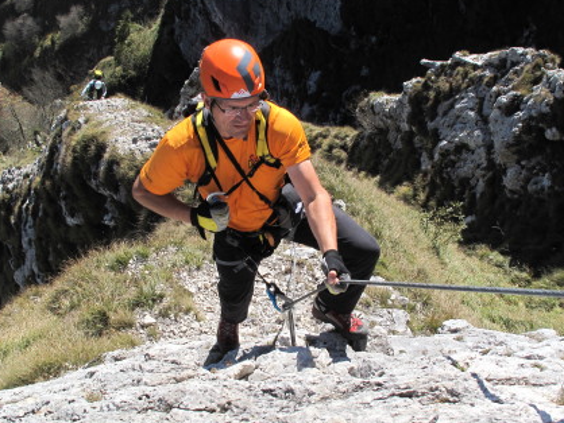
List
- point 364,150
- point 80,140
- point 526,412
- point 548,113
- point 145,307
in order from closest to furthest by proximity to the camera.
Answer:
point 526,412
point 145,307
point 548,113
point 80,140
point 364,150

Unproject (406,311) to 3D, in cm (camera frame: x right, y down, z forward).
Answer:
(200, 162, 871)

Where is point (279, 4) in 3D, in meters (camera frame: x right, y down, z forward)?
(-0.16, -16.69, 45.68)

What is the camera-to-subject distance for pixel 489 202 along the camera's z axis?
16667 mm

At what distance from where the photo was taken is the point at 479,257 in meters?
15.4

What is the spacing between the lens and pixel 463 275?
1281cm

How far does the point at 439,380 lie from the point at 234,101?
2873 millimetres

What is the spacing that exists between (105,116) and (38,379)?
14.9 m

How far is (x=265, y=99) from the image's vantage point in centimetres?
529

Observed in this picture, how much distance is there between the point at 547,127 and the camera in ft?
50.9

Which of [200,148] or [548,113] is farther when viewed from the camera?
[548,113]

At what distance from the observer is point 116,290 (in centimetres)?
989

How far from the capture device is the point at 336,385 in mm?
4789

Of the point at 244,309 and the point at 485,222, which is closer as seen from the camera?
the point at 244,309

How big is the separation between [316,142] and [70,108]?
10789 mm

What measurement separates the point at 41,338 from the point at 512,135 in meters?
13.7

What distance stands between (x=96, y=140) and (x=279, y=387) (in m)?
16.3

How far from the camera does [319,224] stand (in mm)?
4913

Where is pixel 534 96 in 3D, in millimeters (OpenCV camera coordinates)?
(7271, -3294, 16008)

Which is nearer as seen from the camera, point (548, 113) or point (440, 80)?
point (548, 113)

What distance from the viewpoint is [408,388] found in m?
4.41

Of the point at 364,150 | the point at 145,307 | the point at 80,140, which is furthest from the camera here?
the point at 364,150

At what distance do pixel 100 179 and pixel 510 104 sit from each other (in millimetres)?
13050
